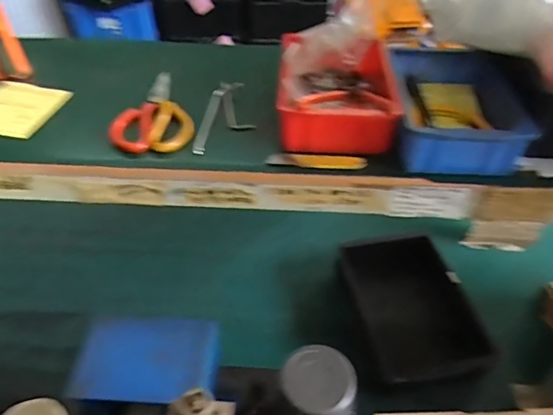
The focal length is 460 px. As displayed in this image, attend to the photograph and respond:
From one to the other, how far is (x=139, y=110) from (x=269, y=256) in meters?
0.417

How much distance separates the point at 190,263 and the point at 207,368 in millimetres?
465

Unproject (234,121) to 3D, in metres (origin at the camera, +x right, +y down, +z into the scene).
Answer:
(-0.051, -0.105, 0.564)

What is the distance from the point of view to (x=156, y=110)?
0.570 m

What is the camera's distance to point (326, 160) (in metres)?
0.505

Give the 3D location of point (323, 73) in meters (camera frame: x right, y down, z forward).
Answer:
(0.062, -0.175, 0.604)

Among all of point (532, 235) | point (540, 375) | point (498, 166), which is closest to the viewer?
point (498, 166)

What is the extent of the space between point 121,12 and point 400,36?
1.434 metres

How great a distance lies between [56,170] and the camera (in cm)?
52.3

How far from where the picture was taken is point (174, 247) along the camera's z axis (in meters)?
0.947

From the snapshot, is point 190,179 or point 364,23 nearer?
point 190,179

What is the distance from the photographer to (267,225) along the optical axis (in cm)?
89.7

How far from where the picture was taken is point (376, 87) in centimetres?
60.6

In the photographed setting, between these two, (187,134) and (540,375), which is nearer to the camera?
(187,134)

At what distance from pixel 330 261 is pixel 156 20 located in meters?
2.233

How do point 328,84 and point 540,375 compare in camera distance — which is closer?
point 328,84

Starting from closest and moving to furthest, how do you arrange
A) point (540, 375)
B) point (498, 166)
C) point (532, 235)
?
1. point (498, 166)
2. point (532, 235)
3. point (540, 375)

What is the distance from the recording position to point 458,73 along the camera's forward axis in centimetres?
60.5

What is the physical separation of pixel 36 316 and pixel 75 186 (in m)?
0.511

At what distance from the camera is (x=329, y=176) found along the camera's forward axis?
504 mm

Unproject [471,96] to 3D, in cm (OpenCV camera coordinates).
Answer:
(24.4, -13.9, 57.5)

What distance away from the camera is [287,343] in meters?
0.872

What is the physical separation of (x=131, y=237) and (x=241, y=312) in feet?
0.985
